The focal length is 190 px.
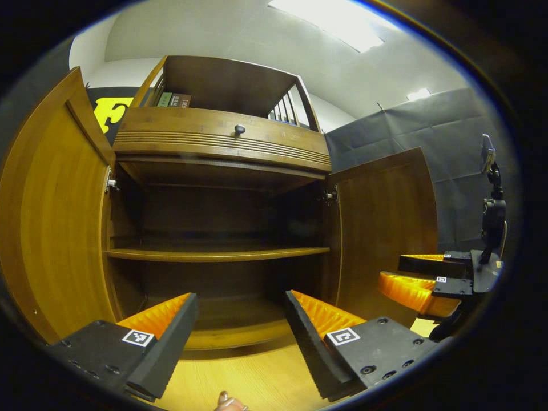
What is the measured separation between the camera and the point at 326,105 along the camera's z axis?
197.8cm

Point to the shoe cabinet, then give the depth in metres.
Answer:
(218, 142), 0.377 metres

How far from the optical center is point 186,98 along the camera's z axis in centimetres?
58.8

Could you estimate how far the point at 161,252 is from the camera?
33.9cm

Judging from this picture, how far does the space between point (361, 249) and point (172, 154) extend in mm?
494

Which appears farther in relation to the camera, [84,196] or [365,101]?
[365,101]

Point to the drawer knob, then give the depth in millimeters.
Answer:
[239, 130], 390 millimeters

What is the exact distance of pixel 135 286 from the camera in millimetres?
394

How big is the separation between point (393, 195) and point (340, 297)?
12.70 inches

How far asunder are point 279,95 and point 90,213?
3.098 ft

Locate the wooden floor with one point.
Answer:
(241, 382)

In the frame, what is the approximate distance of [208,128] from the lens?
373mm

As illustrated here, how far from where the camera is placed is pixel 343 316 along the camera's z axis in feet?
0.306

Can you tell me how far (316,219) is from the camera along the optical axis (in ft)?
1.831

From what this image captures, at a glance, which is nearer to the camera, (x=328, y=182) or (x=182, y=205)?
(x=328, y=182)

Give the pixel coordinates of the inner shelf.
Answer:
(218, 253)

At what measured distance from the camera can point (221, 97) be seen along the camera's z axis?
0.745 meters

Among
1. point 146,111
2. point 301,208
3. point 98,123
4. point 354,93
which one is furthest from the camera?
point 354,93

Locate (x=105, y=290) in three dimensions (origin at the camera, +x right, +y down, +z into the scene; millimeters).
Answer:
(-291, 178, 185)

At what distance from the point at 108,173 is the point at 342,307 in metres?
0.662

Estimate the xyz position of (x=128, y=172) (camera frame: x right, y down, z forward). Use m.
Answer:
(-0.371, -0.101, 0.355)
